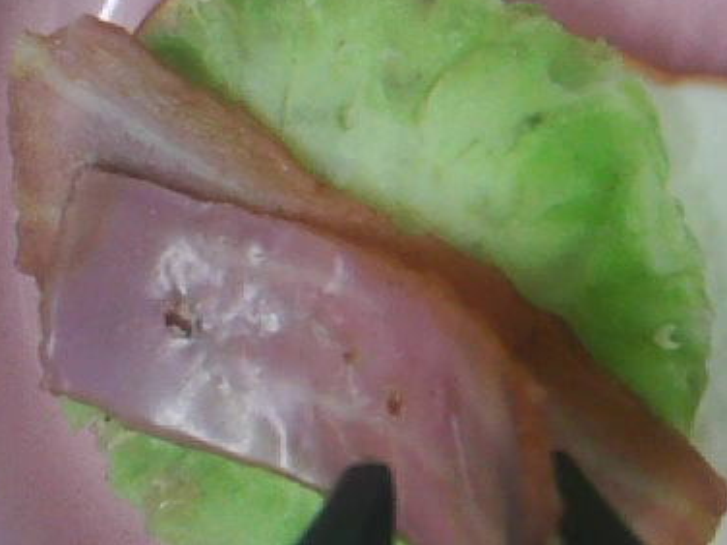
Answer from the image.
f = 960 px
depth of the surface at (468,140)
14.8 cm
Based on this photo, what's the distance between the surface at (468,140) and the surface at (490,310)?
2.7 cm
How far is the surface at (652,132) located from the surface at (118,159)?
8.8 cm
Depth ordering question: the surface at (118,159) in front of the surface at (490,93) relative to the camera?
no
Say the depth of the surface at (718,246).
14.0 cm
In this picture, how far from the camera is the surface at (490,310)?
14.3 cm
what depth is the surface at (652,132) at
13.5 cm
